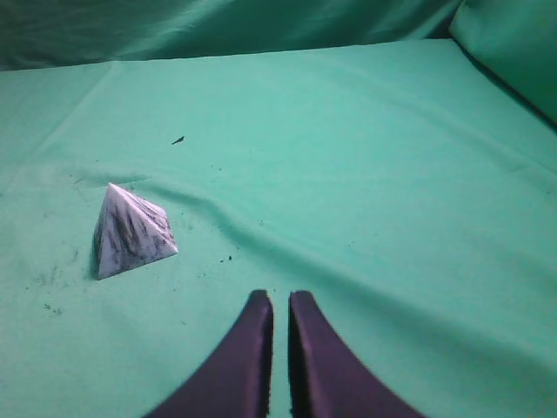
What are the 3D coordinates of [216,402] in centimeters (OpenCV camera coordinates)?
(-1.0, 3.2, 6.7)

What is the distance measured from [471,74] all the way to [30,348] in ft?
1.761

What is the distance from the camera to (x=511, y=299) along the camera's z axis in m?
0.271

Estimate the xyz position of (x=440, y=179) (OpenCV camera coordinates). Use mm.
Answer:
(141, -12, 377)

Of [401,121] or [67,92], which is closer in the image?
[401,121]

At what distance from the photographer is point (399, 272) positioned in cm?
29.3

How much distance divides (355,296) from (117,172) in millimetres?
263

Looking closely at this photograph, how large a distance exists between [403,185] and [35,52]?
63.5 cm

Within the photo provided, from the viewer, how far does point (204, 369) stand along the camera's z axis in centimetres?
7.7

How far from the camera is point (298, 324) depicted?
9.5 cm

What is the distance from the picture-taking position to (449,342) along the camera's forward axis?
0.247 m

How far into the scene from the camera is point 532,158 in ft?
1.287

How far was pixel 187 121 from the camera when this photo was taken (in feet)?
1.631

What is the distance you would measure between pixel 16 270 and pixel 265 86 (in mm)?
359

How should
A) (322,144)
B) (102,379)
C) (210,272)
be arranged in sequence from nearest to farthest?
1. (102,379)
2. (210,272)
3. (322,144)

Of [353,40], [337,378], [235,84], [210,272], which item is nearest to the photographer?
[337,378]

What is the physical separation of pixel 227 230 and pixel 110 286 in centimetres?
9.2

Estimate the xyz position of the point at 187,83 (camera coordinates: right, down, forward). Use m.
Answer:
(-0.127, -0.151, 0.587)

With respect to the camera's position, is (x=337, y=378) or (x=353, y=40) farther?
(x=353, y=40)

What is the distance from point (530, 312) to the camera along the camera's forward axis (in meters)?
0.262

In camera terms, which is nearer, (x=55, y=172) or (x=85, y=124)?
(x=55, y=172)

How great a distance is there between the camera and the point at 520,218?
33.1 centimetres

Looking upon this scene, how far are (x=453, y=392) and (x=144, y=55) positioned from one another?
66.4 centimetres
